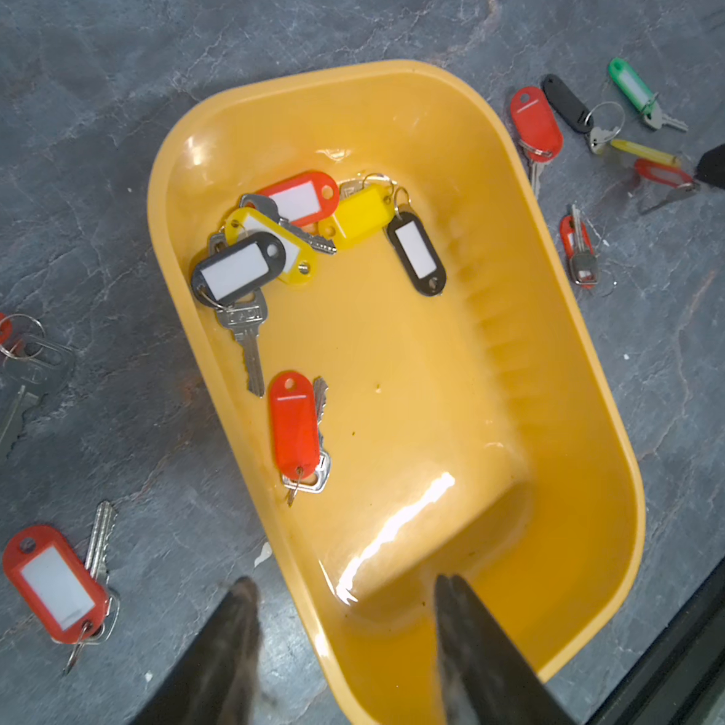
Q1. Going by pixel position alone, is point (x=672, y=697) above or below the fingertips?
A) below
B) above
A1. A

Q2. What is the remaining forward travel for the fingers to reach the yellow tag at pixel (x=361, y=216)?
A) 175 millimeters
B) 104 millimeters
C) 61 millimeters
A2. A

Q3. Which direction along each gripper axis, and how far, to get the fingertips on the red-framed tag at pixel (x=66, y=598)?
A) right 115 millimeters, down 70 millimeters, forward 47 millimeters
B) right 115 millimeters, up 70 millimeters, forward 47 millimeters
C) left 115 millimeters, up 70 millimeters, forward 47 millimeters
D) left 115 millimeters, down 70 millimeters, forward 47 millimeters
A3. D

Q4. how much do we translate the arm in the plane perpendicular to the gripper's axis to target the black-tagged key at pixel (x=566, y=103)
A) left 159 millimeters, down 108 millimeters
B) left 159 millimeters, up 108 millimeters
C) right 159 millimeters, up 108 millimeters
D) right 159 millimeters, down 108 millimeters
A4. C

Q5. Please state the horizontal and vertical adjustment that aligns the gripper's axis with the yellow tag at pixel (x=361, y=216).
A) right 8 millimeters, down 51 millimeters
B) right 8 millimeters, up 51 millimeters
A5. B

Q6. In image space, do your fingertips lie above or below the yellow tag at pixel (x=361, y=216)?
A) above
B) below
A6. B

